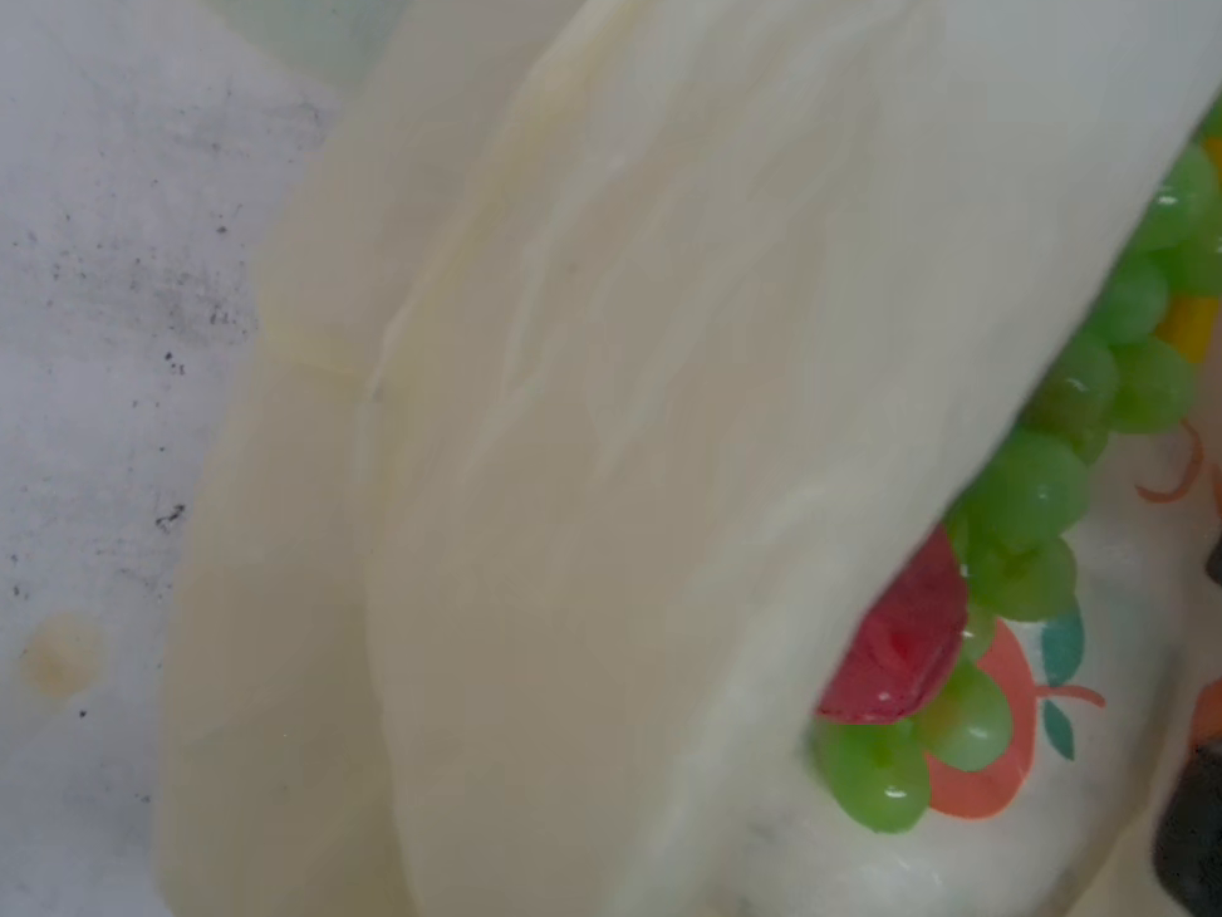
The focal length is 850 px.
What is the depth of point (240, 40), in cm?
17.8
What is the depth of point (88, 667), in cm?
14.3
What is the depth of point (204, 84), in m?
0.173
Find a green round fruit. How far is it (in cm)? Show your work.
Location: (867, 756)
Opposite edges: (822, 778), (928, 775)
Span in the image = sqrt((928 - 822)**2 + (778 - 775)**2) = 106 px
Physical span ~ 1.9 cm
Distance = focal length * physical span / span in the image = 850 * 1.9 / 106 = 15.2 cm
